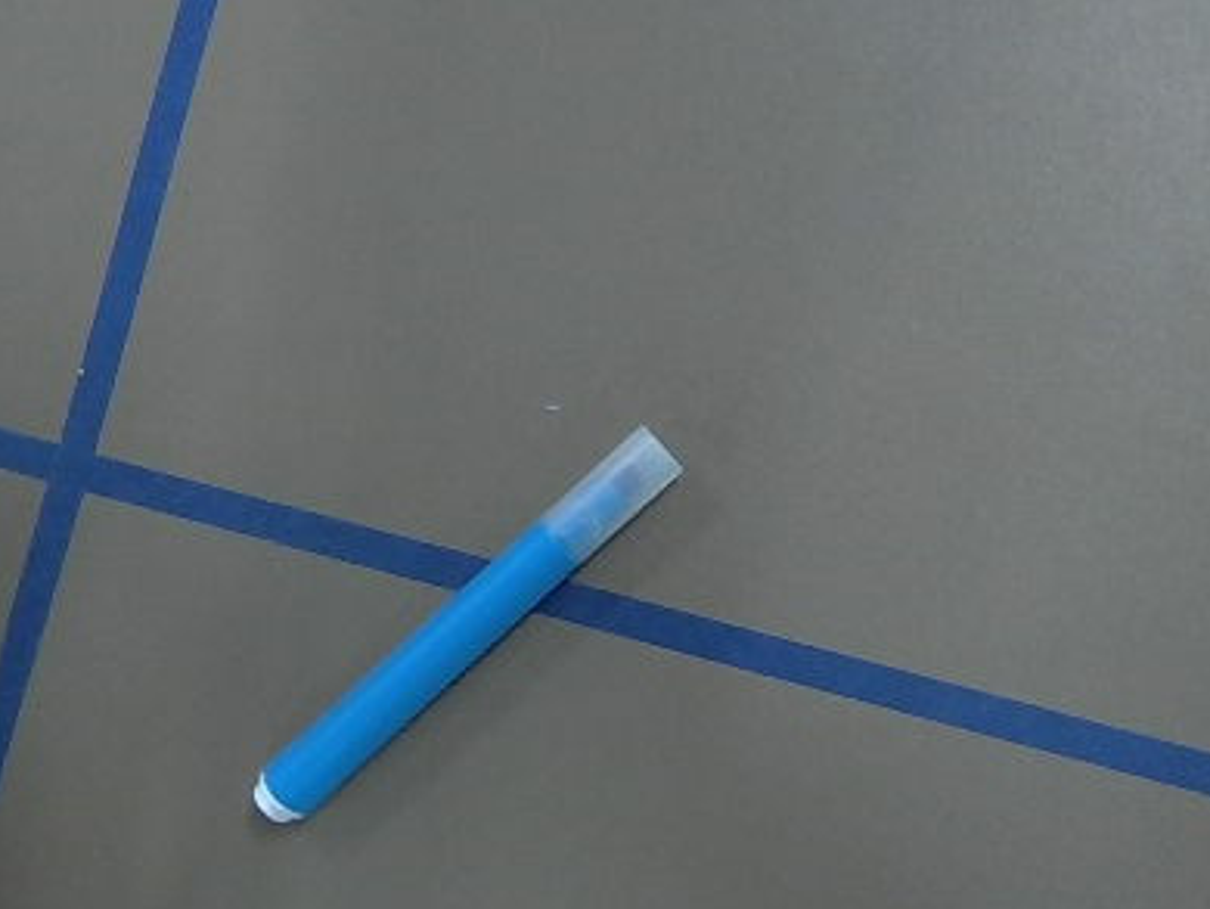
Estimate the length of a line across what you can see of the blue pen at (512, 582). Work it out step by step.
Real span ≈ 13.1 cm
Endpoints: (265, 811), (662, 445)
Span in the image = sqrt((662 - 265)^2 + (811 - 445)^2) = 540 px
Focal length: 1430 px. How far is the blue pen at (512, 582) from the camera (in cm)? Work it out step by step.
Depth = focal length * real span / span in the image = 1430 * 13.1 / 540 = 34.7 cm
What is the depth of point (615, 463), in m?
0.35
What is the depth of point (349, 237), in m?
0.37
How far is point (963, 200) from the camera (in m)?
0.36
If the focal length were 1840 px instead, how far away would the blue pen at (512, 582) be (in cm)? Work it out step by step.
Depth = focal length * real span / span in the image = 1840 * 13.1 / 540 = 44.6 cm
